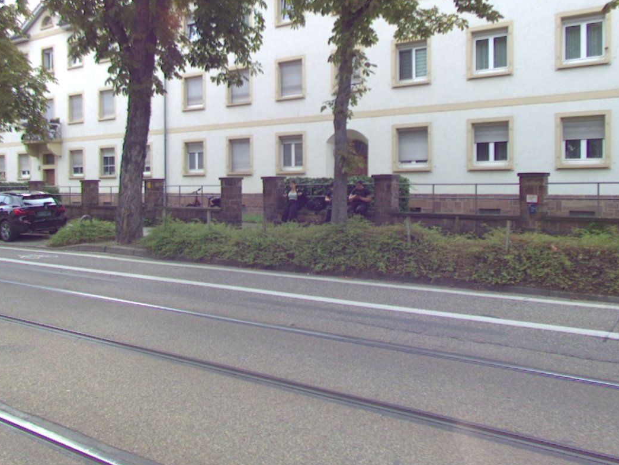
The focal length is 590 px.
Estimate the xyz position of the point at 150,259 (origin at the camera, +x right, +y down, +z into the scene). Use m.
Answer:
(-3.52, 0.58, 12.90)

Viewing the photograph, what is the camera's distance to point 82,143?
31.4 meters

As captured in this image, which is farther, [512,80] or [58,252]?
[512,80]

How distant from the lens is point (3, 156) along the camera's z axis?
118 feet

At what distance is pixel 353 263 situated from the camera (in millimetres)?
10375

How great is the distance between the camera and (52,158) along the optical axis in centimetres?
3406

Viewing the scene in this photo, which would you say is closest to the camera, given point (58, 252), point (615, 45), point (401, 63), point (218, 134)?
point (58, 252)

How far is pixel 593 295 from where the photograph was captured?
8.37 meters

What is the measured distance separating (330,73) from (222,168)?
6.63 m

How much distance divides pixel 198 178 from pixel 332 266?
17.6 meters

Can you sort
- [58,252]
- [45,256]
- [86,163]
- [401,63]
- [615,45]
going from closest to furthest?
[45,256] → [58,252] → [615,45] → [401,63] → [86,163]

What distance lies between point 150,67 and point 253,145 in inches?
428

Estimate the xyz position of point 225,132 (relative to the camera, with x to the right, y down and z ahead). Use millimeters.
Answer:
(-3750, -4328, 25895)

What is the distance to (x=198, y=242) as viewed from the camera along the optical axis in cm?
1259

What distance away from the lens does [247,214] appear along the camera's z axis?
22291 millimetres

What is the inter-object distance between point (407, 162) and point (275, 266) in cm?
1183

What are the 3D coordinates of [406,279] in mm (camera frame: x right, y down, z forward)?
(1544, 720, 9756)

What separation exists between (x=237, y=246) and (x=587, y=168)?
11815 mm

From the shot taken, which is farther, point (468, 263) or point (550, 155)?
point (550, 155)

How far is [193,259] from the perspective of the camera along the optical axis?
481 inches

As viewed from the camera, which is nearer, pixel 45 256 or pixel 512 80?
pixel 45 256

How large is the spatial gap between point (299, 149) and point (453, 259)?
1508 cm

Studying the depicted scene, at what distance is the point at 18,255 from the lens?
1339cm
